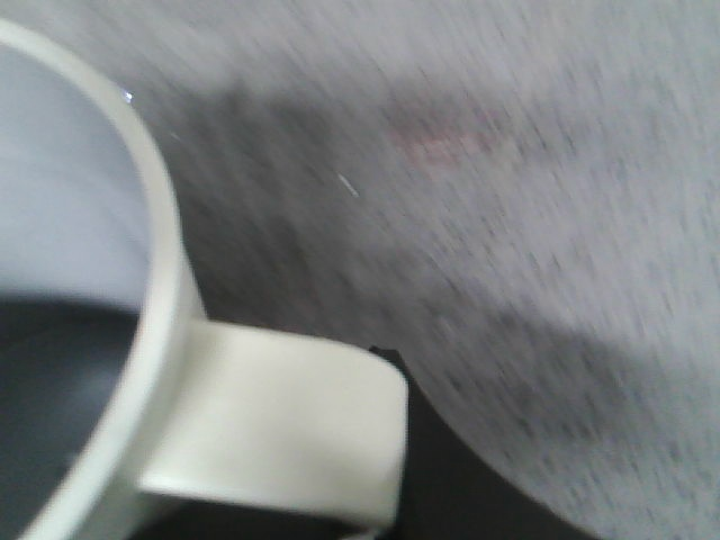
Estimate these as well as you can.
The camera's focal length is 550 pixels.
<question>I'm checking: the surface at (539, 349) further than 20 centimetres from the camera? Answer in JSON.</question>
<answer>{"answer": false}</answer>
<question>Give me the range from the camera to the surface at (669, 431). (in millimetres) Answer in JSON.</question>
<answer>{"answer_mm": 161}</answer>
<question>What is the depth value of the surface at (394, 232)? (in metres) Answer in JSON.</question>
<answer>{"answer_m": 0.188}</answer>
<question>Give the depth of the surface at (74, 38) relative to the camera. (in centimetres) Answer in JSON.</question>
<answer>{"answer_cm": 22.7}</answer>
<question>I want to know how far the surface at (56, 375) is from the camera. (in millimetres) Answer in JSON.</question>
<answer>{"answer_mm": 157}</answer>
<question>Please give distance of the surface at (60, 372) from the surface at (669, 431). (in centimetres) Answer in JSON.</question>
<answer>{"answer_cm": 17.4}</answer>
